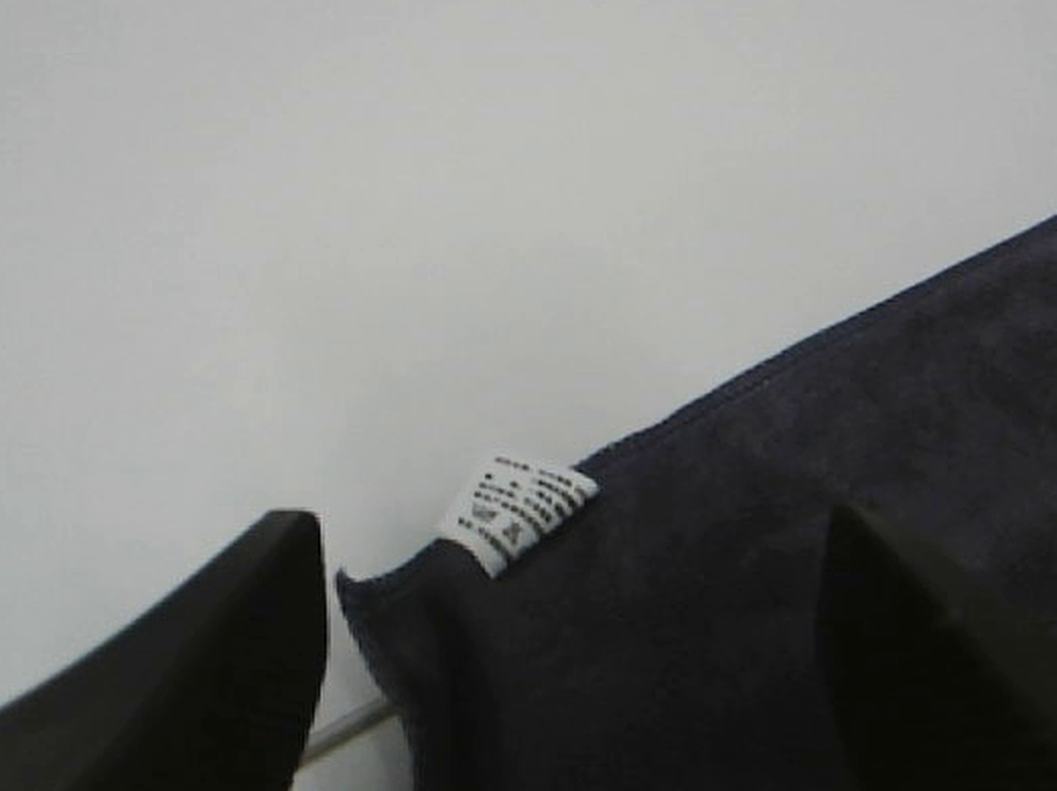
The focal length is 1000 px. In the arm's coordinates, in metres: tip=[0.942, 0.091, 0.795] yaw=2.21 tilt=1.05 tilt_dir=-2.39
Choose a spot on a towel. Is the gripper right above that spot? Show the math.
Towel: at (897, 483)
Where the gripper would land: (641, 765)
Error right in the image ~ 0.056 m
Error up in the image ~ 0.055 m
Image right, in the arm's axes = (cos(yaw), sin(yaw)) = (cos(2.21), sin(2.21)) = (-0.597, 0.803)
Image up, in the arm's axes = (-sin(yaw), cos(yaw)) = (-0.803, -0.597)
Move = error right * image right + error up * image up = 0.056 * (-0.597, 0.803) + 0.055 * (-0.803, -0.597) = (-0.078, 0.012) m
Target = tip + move = (0.942, 0.091) + (-0.078, 0.012) = (0.864, 0.103) m
Length of the move = sqrt((-0.078)**2 + 0.012**2) = 0.079 m
Lined up (within 0.02 m)? 0.079 >= 0.02, so no
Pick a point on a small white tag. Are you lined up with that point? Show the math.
Small white tag: at (518, 510)
Where the gripper would land: (641, 765)
Error right in the image ~ -0.024 m
Error up in the image ~ 0.051 m
Image right, in the arm's axes = (cos(yaw), sin(yaw)) = (cos(2.21), sin(2.21)) = (-0.597, 0.803)
Image up, in the arm's axes = (-sin(yaw), cos(yaw)) = (-0.803, -0.597)
Move = error right * image right + error up * image up = -0.024 * (-0.597, 0.803) + 0.051 * (-0.803, -0.597) = (-0.027, -0.050) m
Target = tip + move = (0.942, 0.091) + (-0.027, -0.050) = (0.915, 0.041) m
Length of the move = sqrt((-0.027)**2 + (-0.050)**2) = 0.057 m
Lined up (within 0.02 m)? 0.057 >= 0.02, so no
